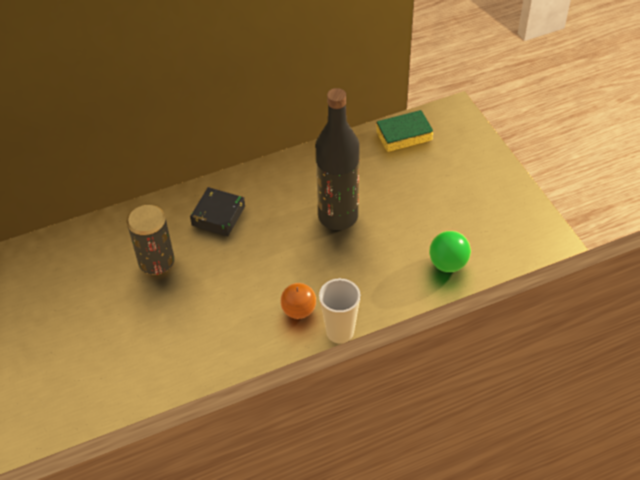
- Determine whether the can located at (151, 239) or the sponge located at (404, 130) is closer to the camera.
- The can is nearer the lens.
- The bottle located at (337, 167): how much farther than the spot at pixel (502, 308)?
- 0.59 m farther.
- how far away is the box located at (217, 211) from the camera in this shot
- The box located at (217, 211) sits about 1.78 m away.
